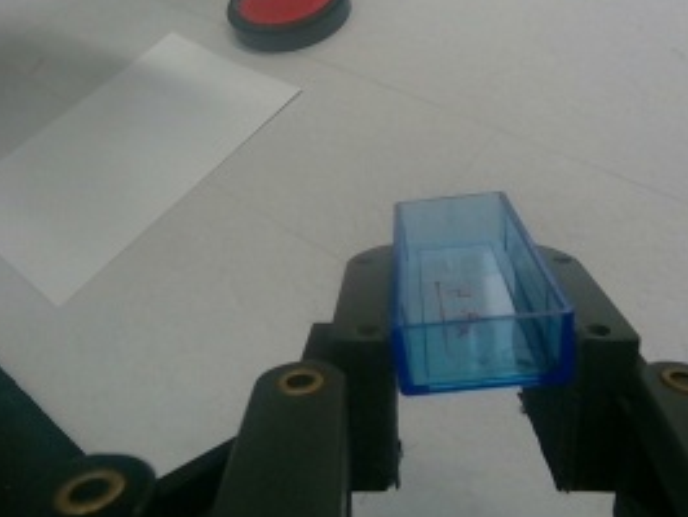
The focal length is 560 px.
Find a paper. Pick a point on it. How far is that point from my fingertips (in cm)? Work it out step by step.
Where the fingertips would meet: pixel (452, 293), depth: about 11.2 cm
Paper: pixel (71, 197), depth: about 26.0 cm
Ahead = object depth - fingertip depth = 26.0 - 11.2 = 14.8 cm
Right of the fingertips: about -16.5 cm
Down from the fingertips: about -3.6 cm
Distance = sqrt(ahead^2 + right^2 + down^2) = sqrt(14.8^2 + (-16.5)^2 + (-3.6)^2) = 22.5 cm
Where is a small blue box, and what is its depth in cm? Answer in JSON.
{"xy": [451, 252], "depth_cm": 13.2}
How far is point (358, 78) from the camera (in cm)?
28.2
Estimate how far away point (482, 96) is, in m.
0.26
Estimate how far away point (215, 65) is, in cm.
30.4
